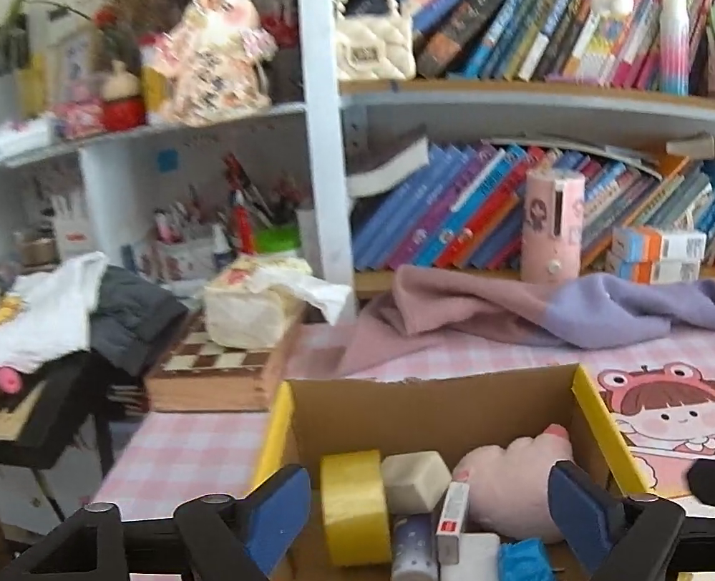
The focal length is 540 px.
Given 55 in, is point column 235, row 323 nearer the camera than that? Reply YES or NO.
YES

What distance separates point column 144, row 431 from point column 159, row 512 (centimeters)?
14.1

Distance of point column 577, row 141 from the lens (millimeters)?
750

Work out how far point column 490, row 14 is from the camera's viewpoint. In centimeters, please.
66.1

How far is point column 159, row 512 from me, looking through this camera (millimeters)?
441

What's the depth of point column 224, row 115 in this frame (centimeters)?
67.1

